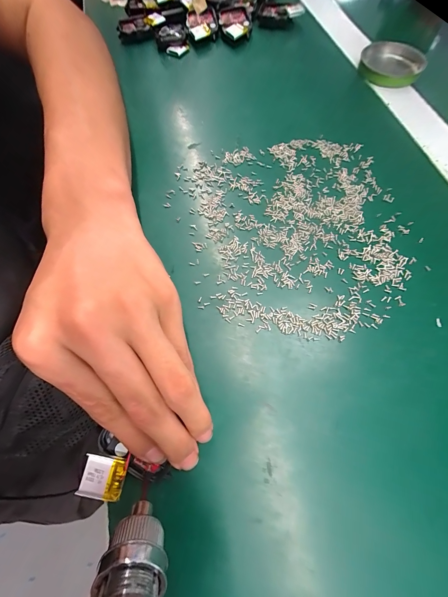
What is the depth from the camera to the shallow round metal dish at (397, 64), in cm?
27.3
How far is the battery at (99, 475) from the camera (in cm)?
12.7
